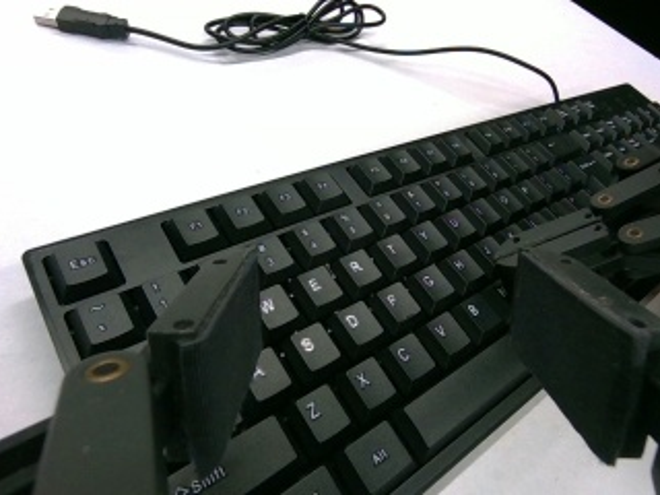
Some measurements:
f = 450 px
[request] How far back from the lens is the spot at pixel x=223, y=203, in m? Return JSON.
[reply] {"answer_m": 0.174}
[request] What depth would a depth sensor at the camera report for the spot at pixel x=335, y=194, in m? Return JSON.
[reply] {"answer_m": 0.190}
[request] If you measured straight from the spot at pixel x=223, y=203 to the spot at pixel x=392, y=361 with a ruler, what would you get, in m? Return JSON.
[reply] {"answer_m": 0.087}
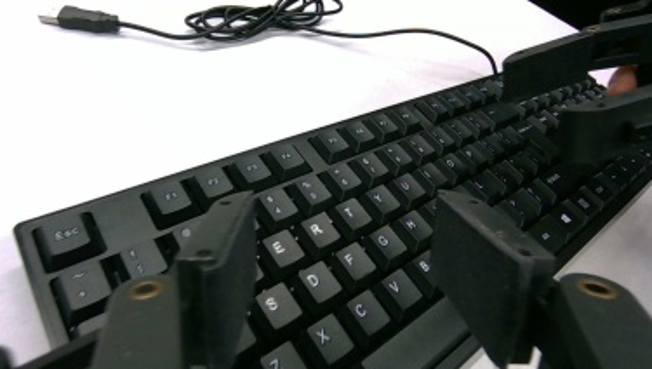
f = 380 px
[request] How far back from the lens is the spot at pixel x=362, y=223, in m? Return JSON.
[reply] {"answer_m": 0.168}
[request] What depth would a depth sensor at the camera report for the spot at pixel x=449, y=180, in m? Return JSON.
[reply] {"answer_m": 0.207}
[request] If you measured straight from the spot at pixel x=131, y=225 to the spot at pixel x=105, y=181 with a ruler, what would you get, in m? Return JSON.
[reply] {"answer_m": 0.045}
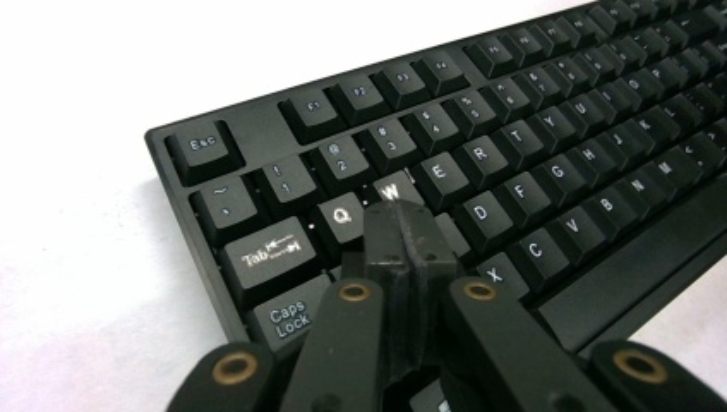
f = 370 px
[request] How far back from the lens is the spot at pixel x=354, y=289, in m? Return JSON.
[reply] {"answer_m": 0.070}
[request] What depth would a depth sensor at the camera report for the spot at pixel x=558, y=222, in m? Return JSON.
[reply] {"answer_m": 0.126}
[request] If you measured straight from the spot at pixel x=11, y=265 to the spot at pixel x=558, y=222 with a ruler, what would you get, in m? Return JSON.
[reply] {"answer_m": 0.171}
